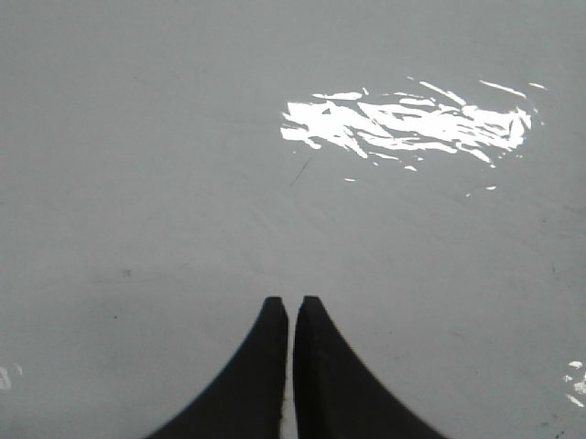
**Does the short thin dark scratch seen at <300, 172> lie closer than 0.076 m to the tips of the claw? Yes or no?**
no

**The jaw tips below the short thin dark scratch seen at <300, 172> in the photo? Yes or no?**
yes

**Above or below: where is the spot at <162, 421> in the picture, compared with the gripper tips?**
below

